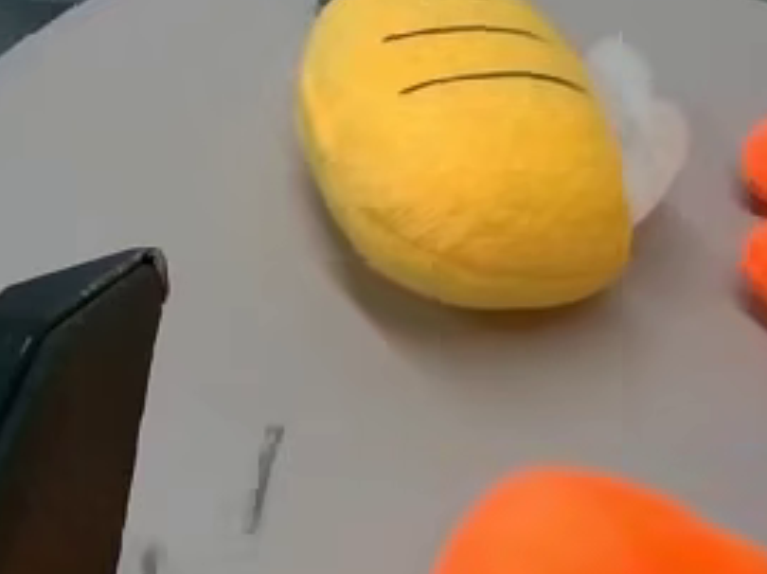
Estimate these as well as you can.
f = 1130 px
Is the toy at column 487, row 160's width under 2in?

no

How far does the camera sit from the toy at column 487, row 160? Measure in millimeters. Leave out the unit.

229

